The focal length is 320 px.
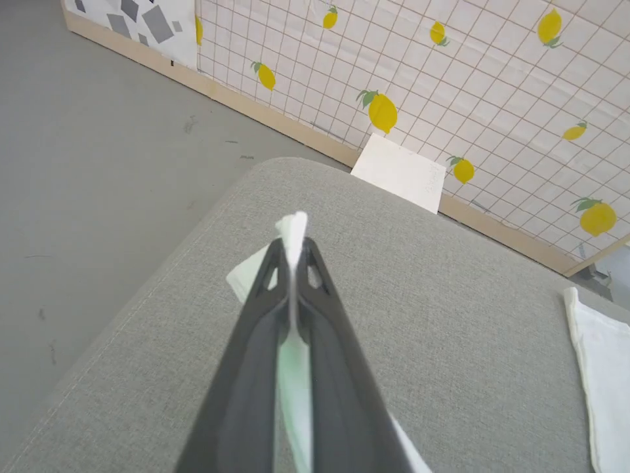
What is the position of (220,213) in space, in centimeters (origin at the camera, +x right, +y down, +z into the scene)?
(-10.2, -2.4, 33.8)

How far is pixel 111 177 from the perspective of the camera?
0.746m

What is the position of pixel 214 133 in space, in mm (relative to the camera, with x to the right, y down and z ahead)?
(-301, -310, 941)

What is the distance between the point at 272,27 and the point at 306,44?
9.9cm

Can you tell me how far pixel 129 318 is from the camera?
0.251 m

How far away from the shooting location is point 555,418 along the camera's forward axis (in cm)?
30.6

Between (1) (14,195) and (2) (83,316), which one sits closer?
(2) (83,316)

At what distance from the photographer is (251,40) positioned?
84.0 cm

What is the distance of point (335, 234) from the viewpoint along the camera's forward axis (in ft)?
1.208

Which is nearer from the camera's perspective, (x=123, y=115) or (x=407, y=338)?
(x=407, y=338)

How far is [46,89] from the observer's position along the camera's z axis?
0.850 metres

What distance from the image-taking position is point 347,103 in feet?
2.875

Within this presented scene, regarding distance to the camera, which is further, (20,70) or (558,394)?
(20,70)

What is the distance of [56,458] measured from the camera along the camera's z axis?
0.188 m

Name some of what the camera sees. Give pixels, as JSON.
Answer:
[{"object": "white sleeve", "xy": [293, 226]}]

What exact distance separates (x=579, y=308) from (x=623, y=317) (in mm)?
81

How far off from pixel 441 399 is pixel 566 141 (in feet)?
2.431

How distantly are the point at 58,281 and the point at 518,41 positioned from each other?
3.355 feet
